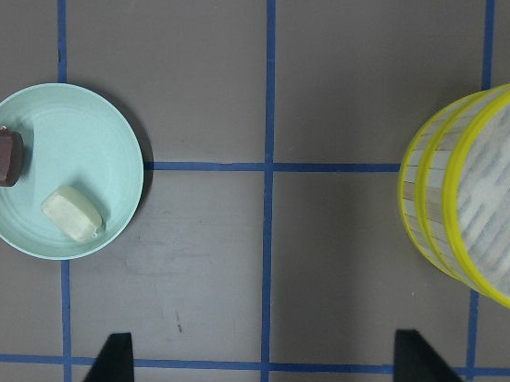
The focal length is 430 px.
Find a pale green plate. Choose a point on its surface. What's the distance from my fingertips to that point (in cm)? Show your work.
Where the fingertips would meet: pixel (260, 341), depth: about 16.0 cm
Pale green plate: pixel (81, 145), depth: about 50.1 cm
Forward = object depth - fingertip depth = 50.1 - 16.0 = 34.1 cm
Right of the fingertips: about -18.4 cm
Down from the fingertips: about -10.6 cm
Distance = sqrt(forward^2 + right^2 + down^2) = sqrt(34.1^2 + (-18.4)^2 + (-10.6)^2) = 40.2 cm
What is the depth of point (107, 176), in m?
0.501
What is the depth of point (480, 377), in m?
0.498
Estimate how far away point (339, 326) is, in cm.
50.3
